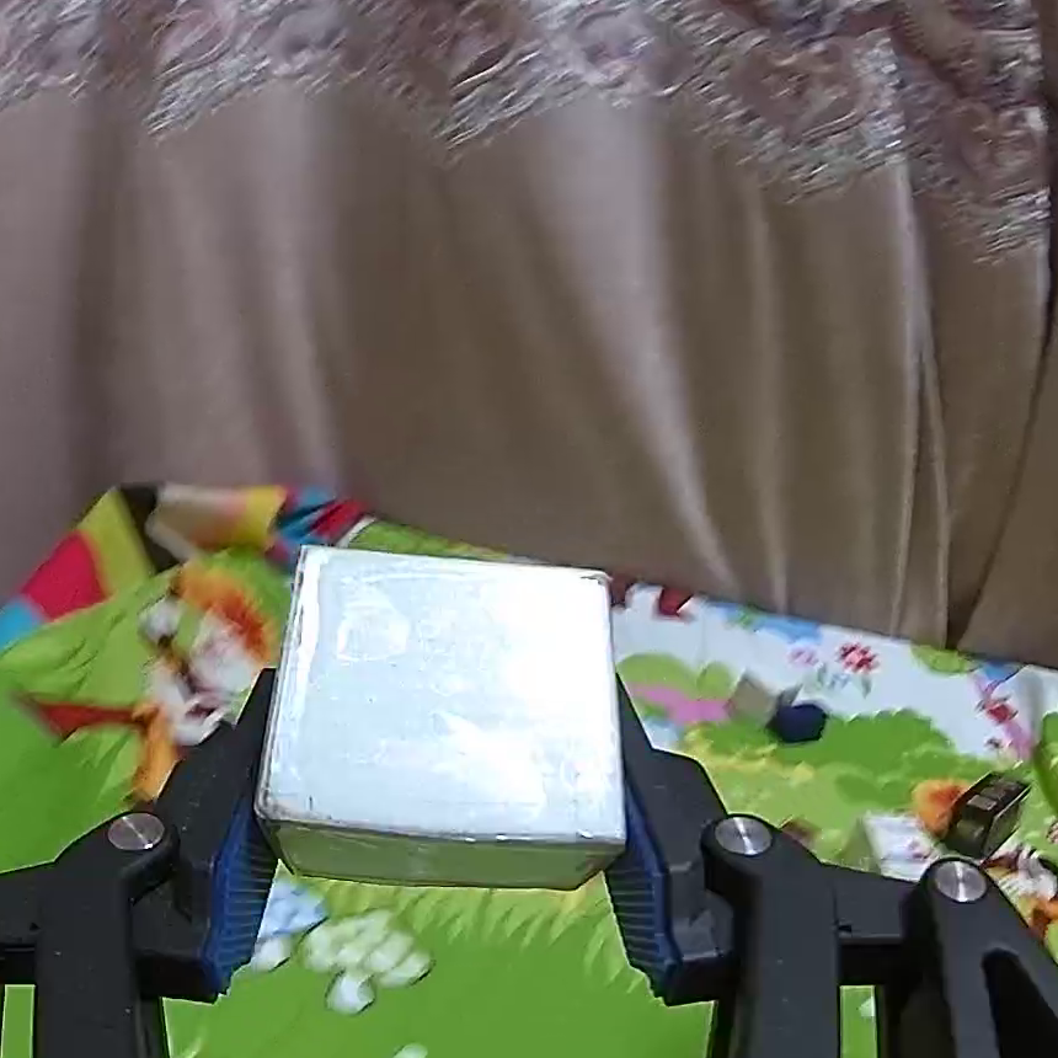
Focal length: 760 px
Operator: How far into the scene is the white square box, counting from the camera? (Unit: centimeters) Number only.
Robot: 9.1
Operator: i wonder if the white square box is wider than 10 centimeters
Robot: no
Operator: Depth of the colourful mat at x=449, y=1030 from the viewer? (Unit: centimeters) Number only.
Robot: 26.0
